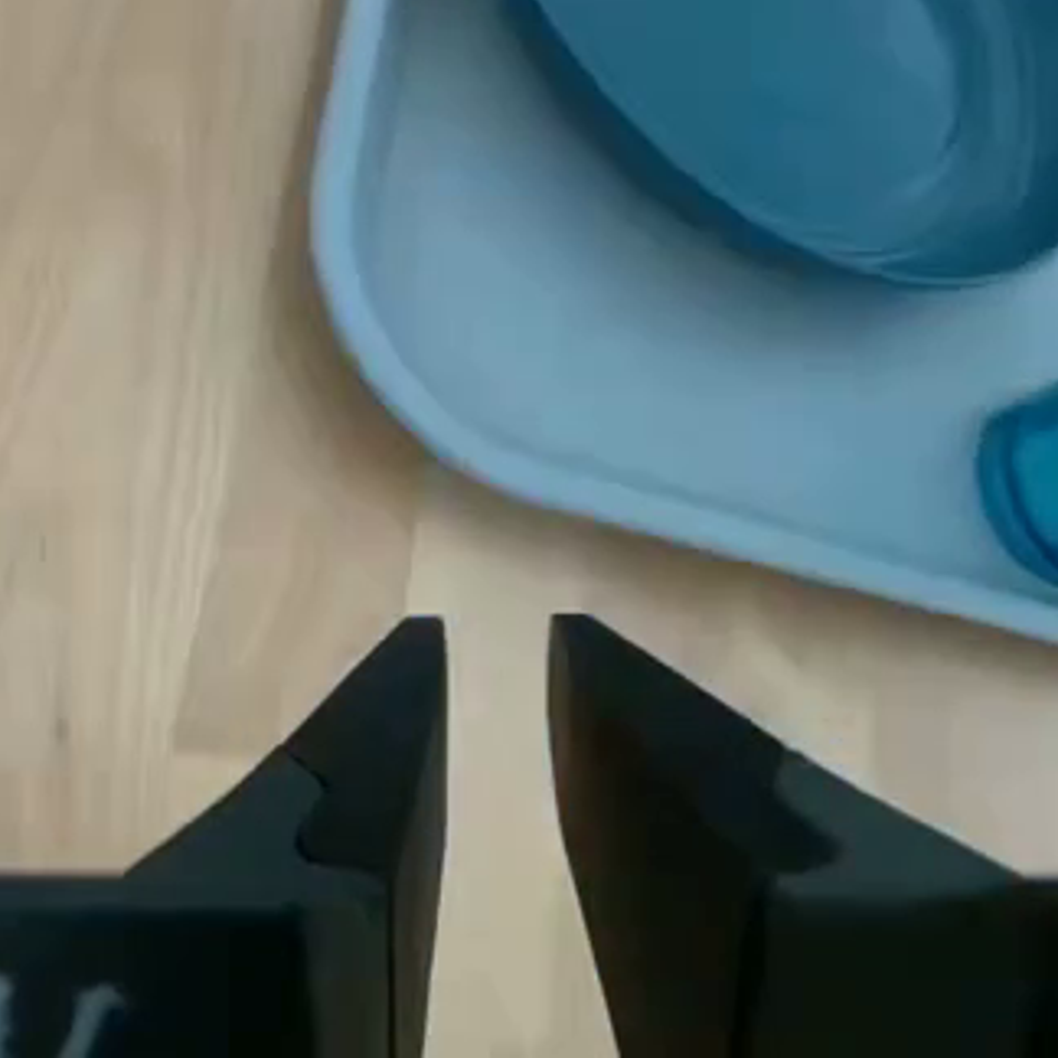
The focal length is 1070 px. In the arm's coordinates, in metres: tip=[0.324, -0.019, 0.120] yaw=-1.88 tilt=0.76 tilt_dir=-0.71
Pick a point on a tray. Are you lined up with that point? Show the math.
Tray: at (419, 308)
Where the gripper would land, going straight down: (229, 749)
Offset right in the picture ≈ 0.042 m
Offset up in the picture ≈ 0.107 m
Picture right, in the arm's axes = (cos(yaw), sin(yaw)) = (cos(-1.88), sin(-1.88)) = (-0.304, -0.953)
Picture up, in the arm's axes = (-sin(yaw), cos(yaw)) = (0.953, -0.304)
Move = offset right × picture right + offset up × picture up = 0.042 × (-0.304, -0.953) + 0.107 × (0.953, -0.304) = (0.089, -0.073) m
New position = tip + move = (0.324, -0.019) + (0.089, -0.073) = (0.413, -0.092) m
Distance to move = √(0.089² + (-0.073)²) = 0.115 m
Lined up (within 0.02 m)? 0.115 ≥ 0.02, so no
